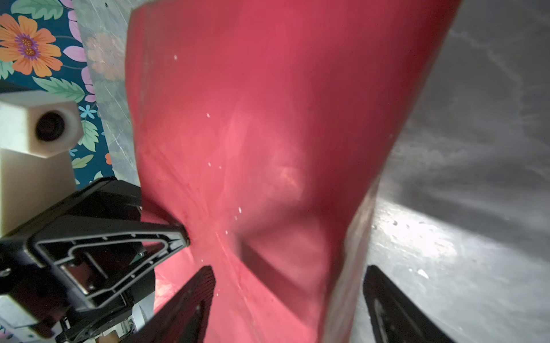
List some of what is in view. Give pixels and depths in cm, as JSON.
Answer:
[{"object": "paper", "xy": [253, 119], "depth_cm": 8.0}]

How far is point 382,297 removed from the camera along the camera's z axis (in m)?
0.078

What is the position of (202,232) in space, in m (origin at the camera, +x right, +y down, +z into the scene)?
(-0.058, 0.042, 0.130)

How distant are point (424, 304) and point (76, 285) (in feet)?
0.718

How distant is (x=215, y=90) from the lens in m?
0.087

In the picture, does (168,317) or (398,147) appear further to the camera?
(398,147)

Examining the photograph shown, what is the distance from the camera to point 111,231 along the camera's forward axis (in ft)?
0.408

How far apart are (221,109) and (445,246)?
0.462 feet

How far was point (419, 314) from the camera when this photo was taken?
0.063m

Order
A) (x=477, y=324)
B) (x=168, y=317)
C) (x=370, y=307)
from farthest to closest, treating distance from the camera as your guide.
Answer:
(x=477, y=324)
(x=370, y=307)
(x=168, y=317)

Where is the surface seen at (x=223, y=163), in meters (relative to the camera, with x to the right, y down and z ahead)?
(-0.033, -0.001, 0.101)

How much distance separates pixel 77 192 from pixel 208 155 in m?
0.117

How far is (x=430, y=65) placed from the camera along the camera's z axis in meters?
0.094

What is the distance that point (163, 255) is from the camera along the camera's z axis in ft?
0.415

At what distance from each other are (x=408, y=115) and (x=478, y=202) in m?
0.054

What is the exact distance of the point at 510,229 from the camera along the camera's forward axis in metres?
0.093

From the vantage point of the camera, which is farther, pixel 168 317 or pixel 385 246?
pixel 385 246

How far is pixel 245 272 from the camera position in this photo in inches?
4.62
